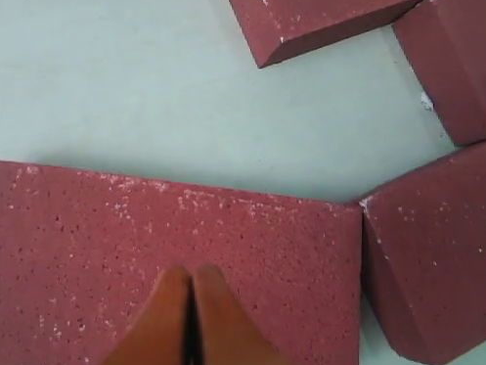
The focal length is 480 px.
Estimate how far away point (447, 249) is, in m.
0.33
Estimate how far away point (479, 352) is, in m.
0.37
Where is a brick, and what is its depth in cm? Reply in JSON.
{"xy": [431, 281], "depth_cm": 32.0}
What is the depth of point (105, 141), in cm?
34.8
